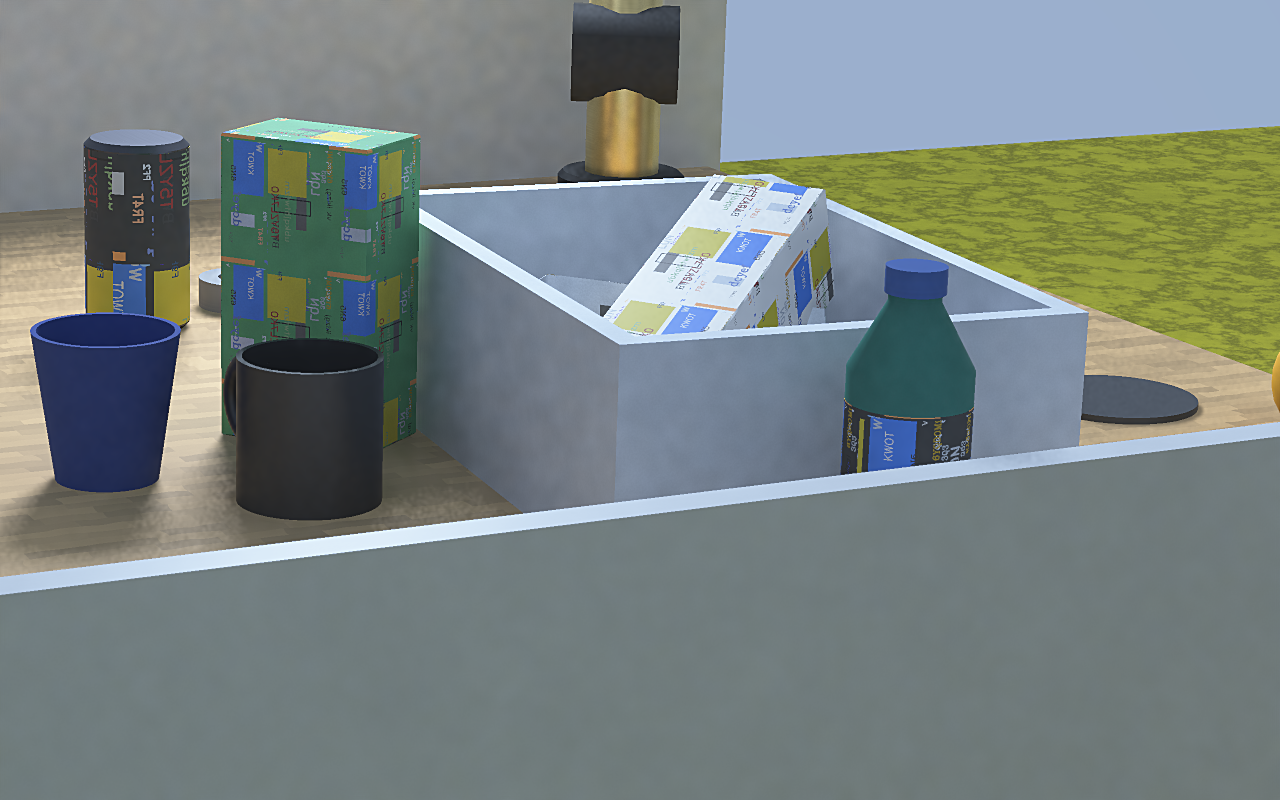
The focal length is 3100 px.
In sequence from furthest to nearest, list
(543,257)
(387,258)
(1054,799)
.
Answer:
(543,257) → (387,258) → (1054,799)

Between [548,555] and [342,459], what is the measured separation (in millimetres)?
364

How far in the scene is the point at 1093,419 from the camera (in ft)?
6.032

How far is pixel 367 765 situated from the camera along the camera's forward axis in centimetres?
123.4

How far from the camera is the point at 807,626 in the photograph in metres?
1.319

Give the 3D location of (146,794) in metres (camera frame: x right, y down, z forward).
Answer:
(-0.189, 0.151, 1.191)

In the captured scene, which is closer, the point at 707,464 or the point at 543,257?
the point at 707,464

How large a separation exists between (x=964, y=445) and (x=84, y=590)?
48.3cm

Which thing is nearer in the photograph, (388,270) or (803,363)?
(803,363)

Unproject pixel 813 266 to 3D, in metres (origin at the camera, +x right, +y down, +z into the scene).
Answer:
(0.098, -0.075, 1.743)

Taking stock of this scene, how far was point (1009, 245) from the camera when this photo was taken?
249.75 inches

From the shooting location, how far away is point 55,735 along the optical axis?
1.167 metres

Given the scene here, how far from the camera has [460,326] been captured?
169.2 centimetres

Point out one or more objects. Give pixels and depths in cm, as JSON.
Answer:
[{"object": "cup", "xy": [106, 396], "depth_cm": 161.0}, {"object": "mug", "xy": [307, 427], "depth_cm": 158.3}]

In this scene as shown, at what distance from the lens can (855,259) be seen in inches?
70.59

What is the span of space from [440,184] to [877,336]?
105.0cm

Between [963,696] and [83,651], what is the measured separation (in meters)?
0.409

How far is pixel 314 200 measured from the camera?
1.687 metres
